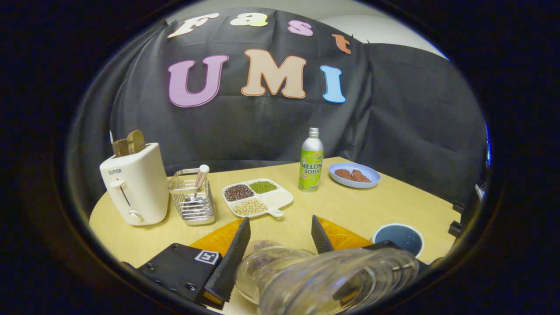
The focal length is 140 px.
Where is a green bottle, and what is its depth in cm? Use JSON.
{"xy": [312, 147], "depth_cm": 33.9}
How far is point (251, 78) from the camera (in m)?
0.531
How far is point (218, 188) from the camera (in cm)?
37.3
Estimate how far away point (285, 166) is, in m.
0.580
